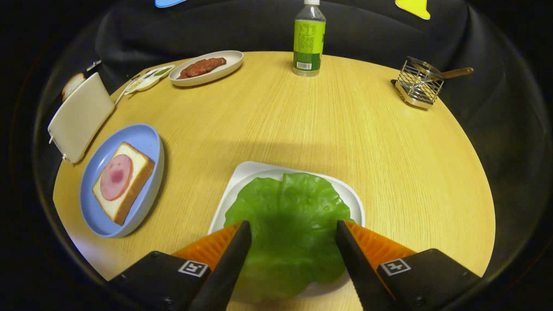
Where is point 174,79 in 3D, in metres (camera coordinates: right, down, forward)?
(-0.250, -0.205, 0.339)

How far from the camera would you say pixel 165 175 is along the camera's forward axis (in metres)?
0.206

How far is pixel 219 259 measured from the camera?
0.086m

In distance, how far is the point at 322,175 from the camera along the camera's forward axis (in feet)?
0.601

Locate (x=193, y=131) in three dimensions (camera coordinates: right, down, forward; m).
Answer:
(-0.131, -0.042, 0.255)

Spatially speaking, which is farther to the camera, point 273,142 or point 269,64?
point 269,64

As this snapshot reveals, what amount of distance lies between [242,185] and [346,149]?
13.5 centimetres

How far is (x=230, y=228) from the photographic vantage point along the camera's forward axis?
0.129m

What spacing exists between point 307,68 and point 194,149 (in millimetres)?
284

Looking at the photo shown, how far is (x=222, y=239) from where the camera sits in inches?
4.40

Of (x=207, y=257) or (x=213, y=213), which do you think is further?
(x=213, y=213)

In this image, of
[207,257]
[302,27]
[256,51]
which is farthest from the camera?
[256,51]

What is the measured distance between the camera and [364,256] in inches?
3.17

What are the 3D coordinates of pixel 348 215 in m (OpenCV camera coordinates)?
(0.067, 0.066, 0.149)

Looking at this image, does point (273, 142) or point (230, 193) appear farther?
point (273, 142)

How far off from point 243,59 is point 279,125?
0.357 metres

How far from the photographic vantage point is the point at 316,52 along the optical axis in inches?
11.67

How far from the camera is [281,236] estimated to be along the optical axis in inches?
5.47

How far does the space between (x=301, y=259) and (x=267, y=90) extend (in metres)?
0.307

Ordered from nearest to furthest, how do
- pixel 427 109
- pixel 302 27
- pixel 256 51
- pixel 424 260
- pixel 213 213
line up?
pixel 424 260, pixel 213 213, pixel 302 27, pixel 427 109, pixel 256 51

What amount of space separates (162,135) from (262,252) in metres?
0.258

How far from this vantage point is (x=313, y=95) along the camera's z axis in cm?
29.6

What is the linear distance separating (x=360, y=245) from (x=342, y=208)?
0.060 metres
